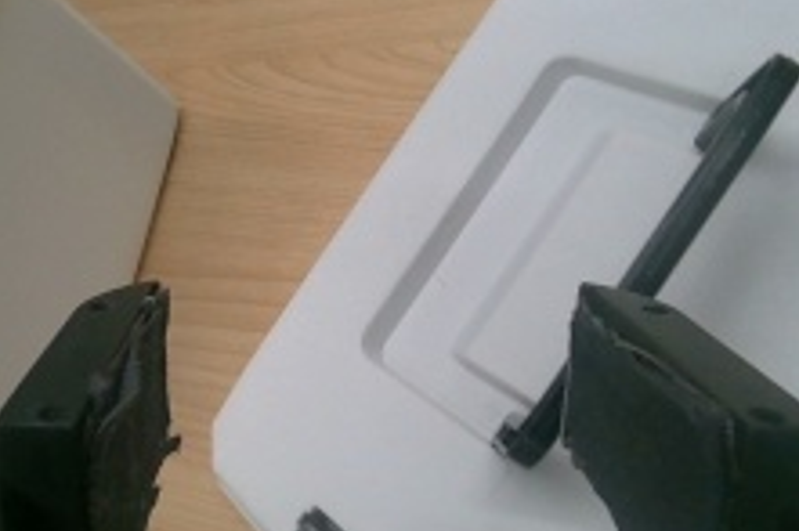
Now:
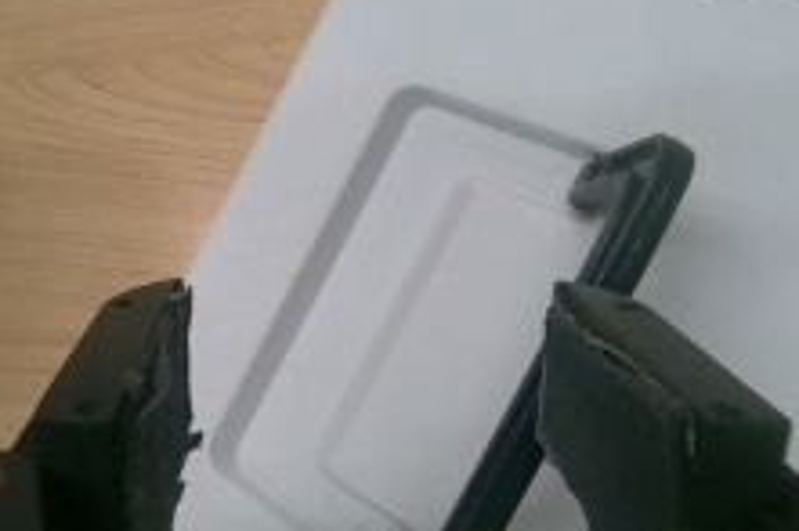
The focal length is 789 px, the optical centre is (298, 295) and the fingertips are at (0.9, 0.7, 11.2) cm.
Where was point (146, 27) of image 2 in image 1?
[333, 27]
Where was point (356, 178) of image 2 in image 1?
[508, 130]
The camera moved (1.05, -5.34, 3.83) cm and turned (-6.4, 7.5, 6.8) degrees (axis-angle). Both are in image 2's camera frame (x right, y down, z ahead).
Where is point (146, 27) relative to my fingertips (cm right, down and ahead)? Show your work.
Same point in image 1: (333, 27)
Lens distortion: small
Corrected for the turn = (333, 27) rotated by (6.4, -7.5, -6.8) degrees = (190, -73)
Shift in y = -73 - 27 = -100 px
Pixels from centre = -73 - 295 = -368 px
Depth = (focal length × move down - pixels from centre × move ahead) / shift = (789 × (-5.34) - (-368) × 3.83) / (-100) = (-4213.26 - (-1409.44)) / (-100) = -2803.82 / (-100) = 28.0 cm
Right of the camera = (x - centre x) × depth / focal length = (146 - 298) × 28.0 / 789 = -5.4 cm
Down from the camera = (y - centre y) × depth / focal length = (27 - 295) × 28.0 / 789 = -9.5 cm
From the fingertips = (right, down, depth) - fingertips = (-5.4, -9.5, 28.0) - (0.9, 0.7, 11.2) = (-6.3, -10.2, 16.8) cm
Between the fingers? no
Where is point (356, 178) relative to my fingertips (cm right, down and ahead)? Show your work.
Same point in image 1: (508, 130)
Lens distortion: small
Corrected for the turn = (508, 130) rotated by (6.4, -7.5, -6.8) degrees = (379, 23)
Shift in y = 23 - 178 = -155 px
Pixels from centre = 23 - 295 = -272 px
Depth = (focal length × move down - pixels from centre × move ahead) / shift = (789 × (-5.34) - (-272) × 3.83) / (-155) = (-4213.26 - (-1041.76)) / (-155) = -3171.5 / (-155) = 20.5 cm
Right of the camera = (x - centre x) × depth / focal length = (356 - 298) × 20.5 / 789 = 1.5 cm
Down from the camera = (y - centre y) × depth / focal length = (178 - 295) × 20.5 / 789 = -3.0 cm
From the fingertips = (right, down, depth) - fingertips = (1.5, -3.0, 20.5) - (0.9, 0.7, 11.2) = (0.6, -3.7, 9.3) cm
Between the fingers? no
